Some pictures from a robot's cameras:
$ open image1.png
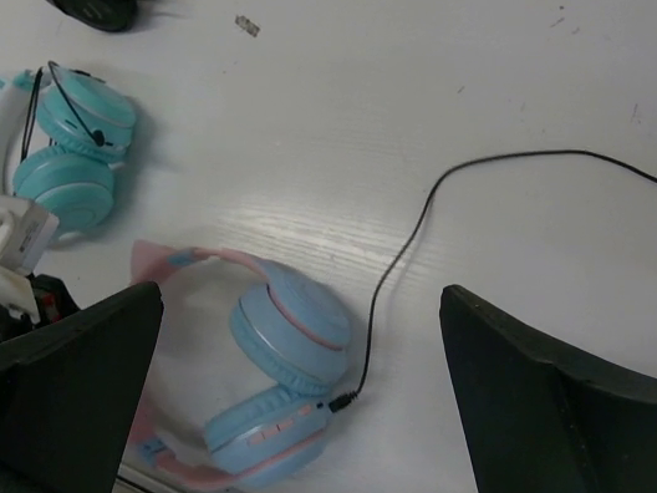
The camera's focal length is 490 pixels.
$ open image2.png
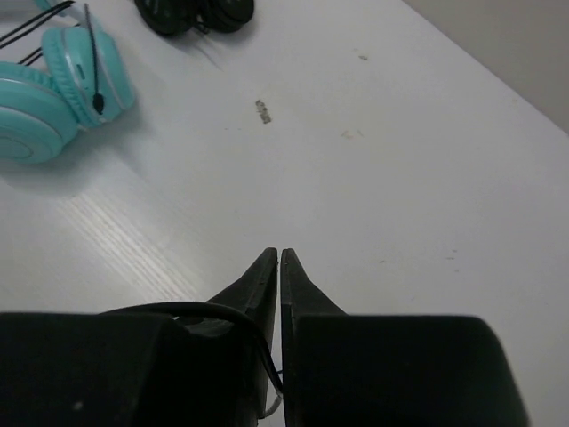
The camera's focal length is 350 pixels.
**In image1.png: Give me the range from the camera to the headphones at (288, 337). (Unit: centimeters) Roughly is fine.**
32 centimeters

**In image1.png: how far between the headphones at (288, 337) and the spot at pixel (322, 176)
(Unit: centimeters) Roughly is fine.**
14 centimeters

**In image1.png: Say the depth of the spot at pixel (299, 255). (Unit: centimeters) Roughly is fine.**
39 centimeters

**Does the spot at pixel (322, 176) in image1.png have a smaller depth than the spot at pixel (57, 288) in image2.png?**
no

